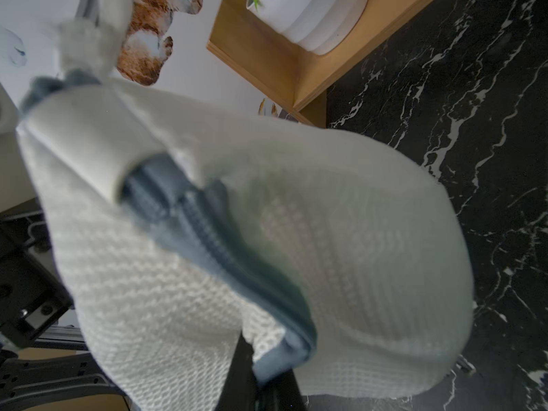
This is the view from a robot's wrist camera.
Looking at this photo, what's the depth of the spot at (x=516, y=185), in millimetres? 193 mm
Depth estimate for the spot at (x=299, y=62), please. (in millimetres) 386 mm
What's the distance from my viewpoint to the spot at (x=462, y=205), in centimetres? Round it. 22 cm
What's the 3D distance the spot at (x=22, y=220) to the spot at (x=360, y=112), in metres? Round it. 0.39 m
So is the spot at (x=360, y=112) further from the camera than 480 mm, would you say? No
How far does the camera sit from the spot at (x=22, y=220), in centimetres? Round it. 13 cm
